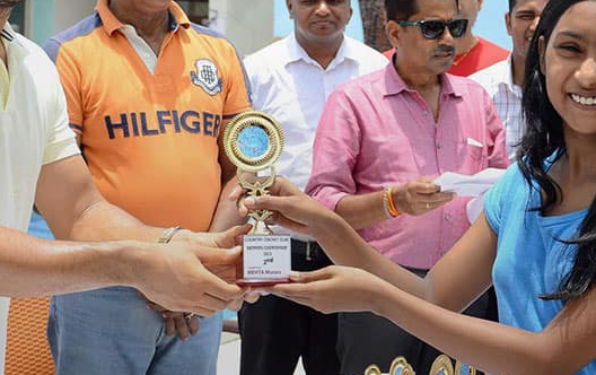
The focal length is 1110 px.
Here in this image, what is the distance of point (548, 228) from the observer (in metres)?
1.75

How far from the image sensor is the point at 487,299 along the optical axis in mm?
3788

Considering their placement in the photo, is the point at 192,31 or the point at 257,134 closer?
the point at 257,134

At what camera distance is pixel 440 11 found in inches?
138

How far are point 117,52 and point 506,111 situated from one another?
1623 millimetres

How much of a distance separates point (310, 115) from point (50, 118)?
217cm

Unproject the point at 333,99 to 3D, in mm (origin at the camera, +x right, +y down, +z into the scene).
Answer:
(114, -281, 3565)

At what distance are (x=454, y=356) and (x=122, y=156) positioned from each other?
4.82 ft

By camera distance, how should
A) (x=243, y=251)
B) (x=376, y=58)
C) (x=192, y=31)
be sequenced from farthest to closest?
1. (x=376, y=58)
2. (x=192, y=31)
3. (x=243, y=251)

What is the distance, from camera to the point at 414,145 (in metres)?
3.52

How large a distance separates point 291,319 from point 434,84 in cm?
99

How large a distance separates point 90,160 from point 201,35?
556 mm

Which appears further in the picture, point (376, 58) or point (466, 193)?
point (376, 58)

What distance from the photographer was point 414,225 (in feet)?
11.4

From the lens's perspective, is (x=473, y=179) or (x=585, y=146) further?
(x=473, y=179)

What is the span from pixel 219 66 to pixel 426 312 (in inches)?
65.3

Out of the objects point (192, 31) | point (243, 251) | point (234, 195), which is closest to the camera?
point (243, 251)

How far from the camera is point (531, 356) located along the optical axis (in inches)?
66.0

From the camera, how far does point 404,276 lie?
6.86 ft

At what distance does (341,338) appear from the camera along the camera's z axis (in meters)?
3.48

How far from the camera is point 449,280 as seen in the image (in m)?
1.96

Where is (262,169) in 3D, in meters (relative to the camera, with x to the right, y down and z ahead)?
(-0.07, -0.03, 2.20)

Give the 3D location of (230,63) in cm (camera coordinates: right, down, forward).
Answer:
(-20, -37, 331)
